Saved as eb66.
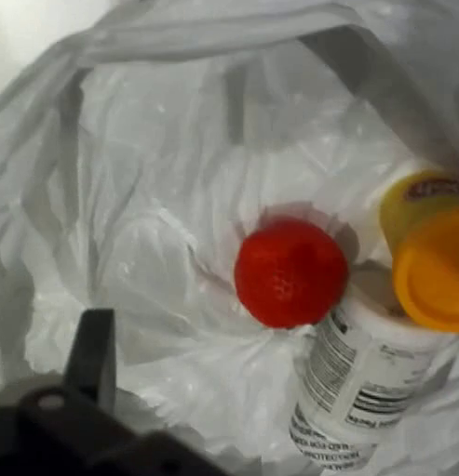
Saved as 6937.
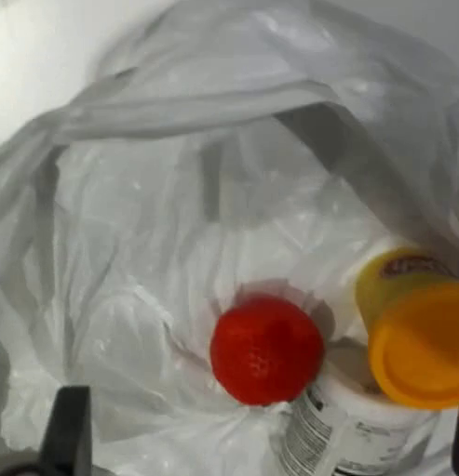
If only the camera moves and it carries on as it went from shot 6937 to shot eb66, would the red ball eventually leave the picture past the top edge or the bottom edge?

the top edge

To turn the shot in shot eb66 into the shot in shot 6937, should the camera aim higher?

yes

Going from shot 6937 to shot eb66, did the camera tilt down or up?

down

